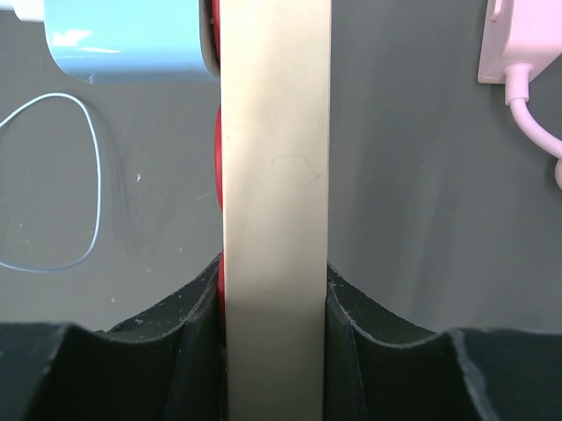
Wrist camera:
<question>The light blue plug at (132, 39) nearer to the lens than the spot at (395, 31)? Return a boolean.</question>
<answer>true</answer>
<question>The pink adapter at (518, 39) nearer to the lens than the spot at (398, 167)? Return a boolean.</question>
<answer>true</answer>
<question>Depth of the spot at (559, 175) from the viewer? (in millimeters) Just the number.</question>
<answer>179</answer>
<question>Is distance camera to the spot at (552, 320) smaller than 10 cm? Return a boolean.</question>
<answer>false</answer>
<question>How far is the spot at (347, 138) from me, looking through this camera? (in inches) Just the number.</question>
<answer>9.2</answer>
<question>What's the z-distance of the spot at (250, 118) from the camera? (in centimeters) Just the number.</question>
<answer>8.9</answer>
